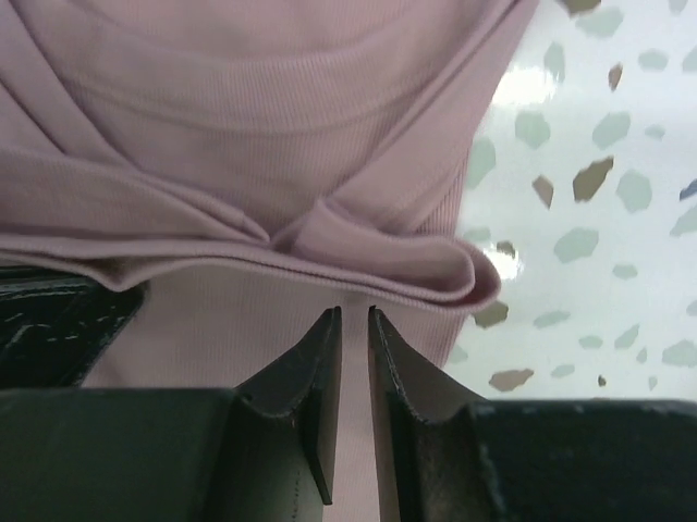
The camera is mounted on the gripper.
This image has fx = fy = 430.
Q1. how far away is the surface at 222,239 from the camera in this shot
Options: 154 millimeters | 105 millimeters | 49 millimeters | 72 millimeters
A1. 154 millimeters

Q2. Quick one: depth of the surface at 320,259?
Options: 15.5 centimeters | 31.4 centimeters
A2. 15.5 centimeters

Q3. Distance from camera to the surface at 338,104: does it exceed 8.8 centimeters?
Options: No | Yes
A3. Yes

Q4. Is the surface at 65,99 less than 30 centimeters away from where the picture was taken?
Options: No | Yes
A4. Yes

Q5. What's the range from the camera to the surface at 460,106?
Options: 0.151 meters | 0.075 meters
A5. 0.151 meters

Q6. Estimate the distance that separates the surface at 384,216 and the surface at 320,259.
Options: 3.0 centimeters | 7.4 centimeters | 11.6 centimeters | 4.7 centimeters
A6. 3.0 centimeters

